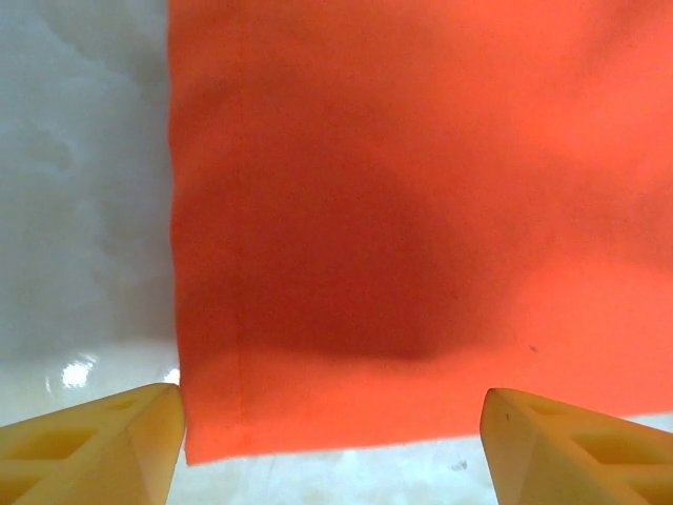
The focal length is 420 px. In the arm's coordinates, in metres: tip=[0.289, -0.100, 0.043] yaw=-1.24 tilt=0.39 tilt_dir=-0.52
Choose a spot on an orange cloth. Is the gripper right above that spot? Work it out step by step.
Orange cloth: at (424, 205)
Spot straight below the gripper: (318, 380)
Offset right in the picture ≈ 0.035 m
Offset up in the picture ≈ 0.043 m
Picture right, in the arm's axes = (cos(yaw), sin(yaw)) = (cos(-1.24), sin(-1.24)) = (0.325, -0.946)
Picture up, in the arm's axes = (-sin(yaw), cos(yaw)) = (0.946, 0.325)
Move = offset right × picture right + offset up × picture up = 0.035 × (0.325, -0.946) + 0.043 × (0.946, 0.325) = (0.052, -0.019) m
Target = tip + move = (0.289, -0.100) + (0.052, -0.019) = (0.341, -0.119) m
Distance to move = √(0.052² + (-0.019)²) = 0.055 m
Lined up (within 0.02 m)? 0.055 ≥ 0.02, so no
